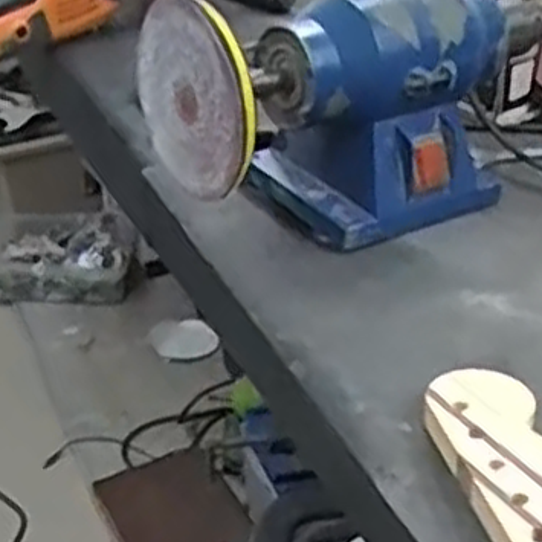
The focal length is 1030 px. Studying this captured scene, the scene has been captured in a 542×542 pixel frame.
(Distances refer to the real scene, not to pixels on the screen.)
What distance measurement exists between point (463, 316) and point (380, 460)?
5.61 inches

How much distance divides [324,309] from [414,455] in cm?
13.2

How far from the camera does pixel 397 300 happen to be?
24.67 inches

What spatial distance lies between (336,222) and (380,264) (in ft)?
0.137

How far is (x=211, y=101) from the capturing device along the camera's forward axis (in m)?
0.594

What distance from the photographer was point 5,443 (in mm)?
1566

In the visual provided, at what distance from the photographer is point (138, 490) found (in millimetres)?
1478

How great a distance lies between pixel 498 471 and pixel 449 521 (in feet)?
0.110

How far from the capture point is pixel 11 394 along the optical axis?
168.2cm

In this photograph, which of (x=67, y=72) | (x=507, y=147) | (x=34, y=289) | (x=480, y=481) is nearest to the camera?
(x=480, y=481)

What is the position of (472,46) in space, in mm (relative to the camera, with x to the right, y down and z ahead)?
(131, -146, 687)

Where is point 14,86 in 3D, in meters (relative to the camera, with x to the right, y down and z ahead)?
(-0.580, -0.417, 2.305)

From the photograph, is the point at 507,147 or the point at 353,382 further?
the point at 507,147

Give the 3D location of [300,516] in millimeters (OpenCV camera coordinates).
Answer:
(26, 222, 923)

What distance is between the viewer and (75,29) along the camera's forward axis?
1.024 meters

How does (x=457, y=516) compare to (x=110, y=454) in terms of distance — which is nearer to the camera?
(x=457, y=516)

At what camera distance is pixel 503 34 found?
2.356 ft

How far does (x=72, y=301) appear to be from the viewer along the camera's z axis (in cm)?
192.7

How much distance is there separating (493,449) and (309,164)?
30.2 centimetres

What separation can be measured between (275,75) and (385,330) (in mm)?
180

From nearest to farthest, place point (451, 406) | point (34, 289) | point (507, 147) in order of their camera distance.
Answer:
1. point (451, 406)
2. point (507, 147)
3. point (34, 289)

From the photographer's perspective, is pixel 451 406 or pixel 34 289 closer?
pixel 451 406

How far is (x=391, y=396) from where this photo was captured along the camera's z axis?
0.545 m
